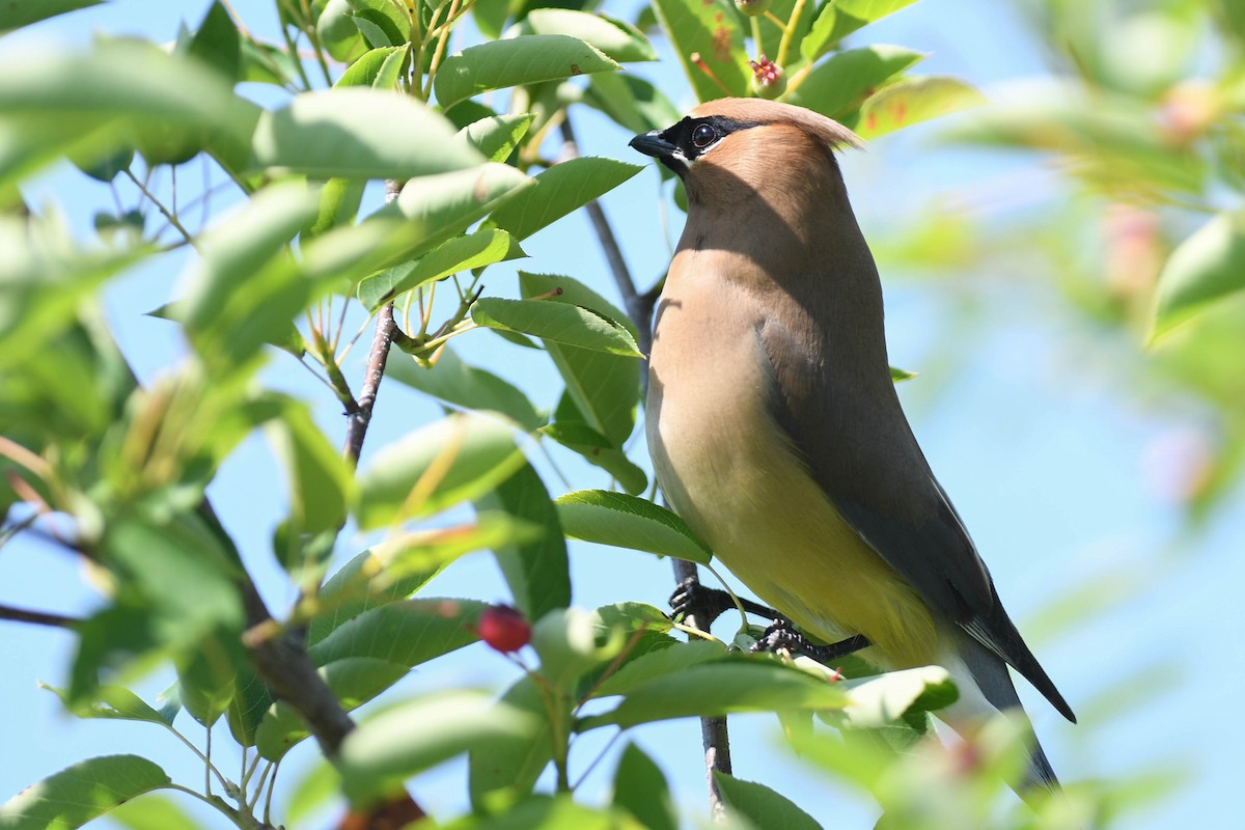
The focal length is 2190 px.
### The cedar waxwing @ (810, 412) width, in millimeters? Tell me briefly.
A gripper closing on the cedar waxwing @ (810, 412) needs an opening of about 49 mm.

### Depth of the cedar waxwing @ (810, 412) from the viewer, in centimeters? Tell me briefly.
Seen from the camera, the cedar waxwing @ (810, 412) lies at a depth of 41.6 cm.

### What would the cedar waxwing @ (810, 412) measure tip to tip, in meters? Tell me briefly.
The maximum extent of the cedar waxwing @ (810, 412) is roughly 0.145 m.

